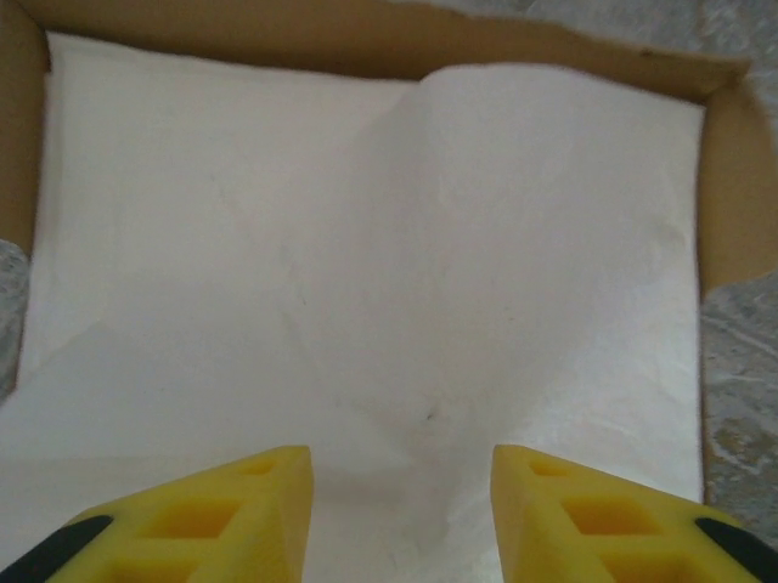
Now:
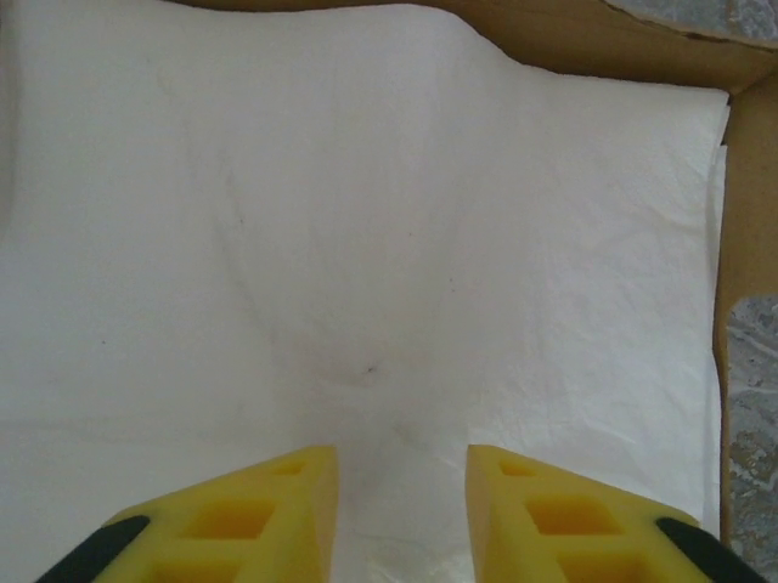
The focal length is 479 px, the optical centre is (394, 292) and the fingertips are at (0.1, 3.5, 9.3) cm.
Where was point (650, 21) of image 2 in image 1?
[609, 43]
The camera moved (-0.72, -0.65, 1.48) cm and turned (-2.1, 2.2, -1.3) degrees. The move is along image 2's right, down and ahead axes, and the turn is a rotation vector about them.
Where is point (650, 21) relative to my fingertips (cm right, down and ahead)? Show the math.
Same point in image 1: (609, 43)
Lens distortion: small
With the camera's turn undone = (609, 43) rotated by (2.1, -2.2, 1.3) degrees = (597, 29)
Shift in x = 597 - 650 = -53 px
Pixels from centre = 597 - 394 = 203 px
Depth = (focal length · move right - pixels from centre · move ahead) / shift = (479 · (-0.72) - 203 · 1.48) / (-53) = (-344.88 - 300.44) / (-53) = -645.32 / (-53) = 12.2 cm
Right of the camera = (x - centre x) · depth / focal length = (650 - 394) · 12.2 / 479 = 6.5 cm
Down from the camera = (y - centre y) · depth / focal length = (21 - 292) · 12.2 / 479 = -6.9 cm
From the fingertips = (right, down, depth) - fingertips = (6.5, -6.9, 12.2) - (0.1, 3.5, 9.3) = (6.4, -10.4, 2.9) cm
Between the fingers? no
